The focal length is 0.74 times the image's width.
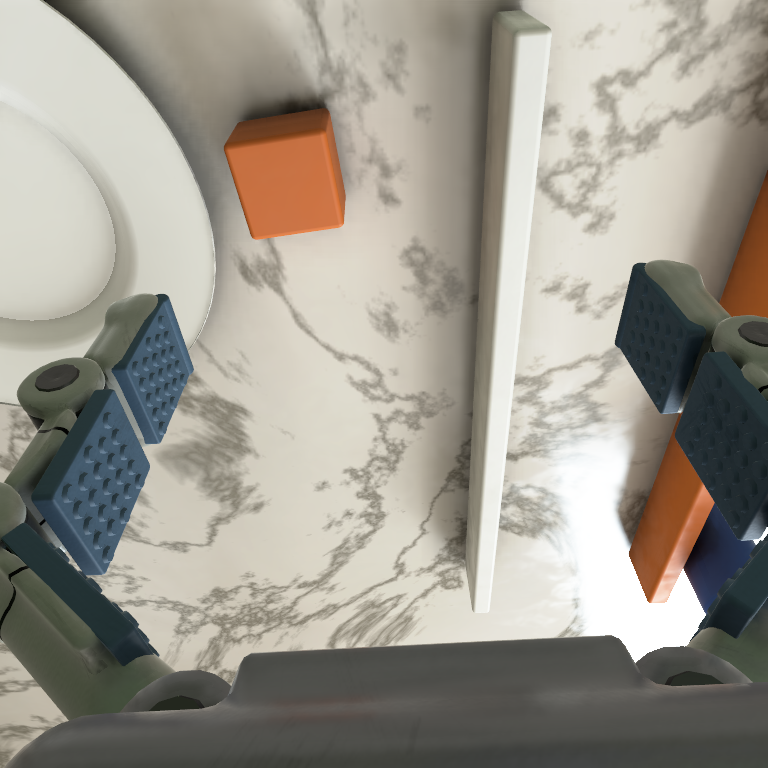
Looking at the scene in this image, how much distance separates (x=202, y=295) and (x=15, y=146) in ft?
0.390

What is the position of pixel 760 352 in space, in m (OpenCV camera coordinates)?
(0.067, -0.006, 0.101)

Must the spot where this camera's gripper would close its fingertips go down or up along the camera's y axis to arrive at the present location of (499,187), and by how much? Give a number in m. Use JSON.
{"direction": "up", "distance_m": 0.080}

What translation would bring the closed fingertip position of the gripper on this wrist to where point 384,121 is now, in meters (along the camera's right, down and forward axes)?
(-0.004, -0.122, 0.163)

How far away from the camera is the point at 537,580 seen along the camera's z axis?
0.589 m

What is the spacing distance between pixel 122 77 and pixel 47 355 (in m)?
0.189

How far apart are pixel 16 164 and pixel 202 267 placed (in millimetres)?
108

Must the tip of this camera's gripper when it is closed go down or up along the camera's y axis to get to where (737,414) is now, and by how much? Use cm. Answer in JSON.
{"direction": "down", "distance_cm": 2.1}

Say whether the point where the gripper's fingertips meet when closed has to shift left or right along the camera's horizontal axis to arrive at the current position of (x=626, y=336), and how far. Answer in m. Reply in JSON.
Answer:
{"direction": "right", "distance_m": 0.054}

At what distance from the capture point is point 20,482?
0.092 m

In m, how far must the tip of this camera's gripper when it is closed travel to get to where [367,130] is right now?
0.204

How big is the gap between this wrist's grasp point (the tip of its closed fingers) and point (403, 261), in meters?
0.224

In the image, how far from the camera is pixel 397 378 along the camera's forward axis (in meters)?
0.414

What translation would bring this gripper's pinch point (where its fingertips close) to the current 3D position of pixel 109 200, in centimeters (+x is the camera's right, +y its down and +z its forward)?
(-15.5, -8.5, 17.7)

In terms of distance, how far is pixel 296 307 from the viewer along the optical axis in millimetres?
374

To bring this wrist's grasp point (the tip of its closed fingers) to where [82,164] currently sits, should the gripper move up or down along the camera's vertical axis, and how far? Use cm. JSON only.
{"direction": "up", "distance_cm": 10.1}

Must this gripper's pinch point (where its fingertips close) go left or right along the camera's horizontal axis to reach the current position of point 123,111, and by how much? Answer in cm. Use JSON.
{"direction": "left", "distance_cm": 13.0}

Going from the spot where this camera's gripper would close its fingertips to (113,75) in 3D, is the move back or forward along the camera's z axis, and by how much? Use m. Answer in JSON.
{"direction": "forward", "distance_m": 0.127}

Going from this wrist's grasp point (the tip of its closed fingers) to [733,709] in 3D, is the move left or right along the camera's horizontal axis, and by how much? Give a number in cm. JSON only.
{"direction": "right", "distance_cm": 2.4}

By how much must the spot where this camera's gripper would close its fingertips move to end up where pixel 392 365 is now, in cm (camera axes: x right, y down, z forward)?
(0.2, 0.3, 26.7)
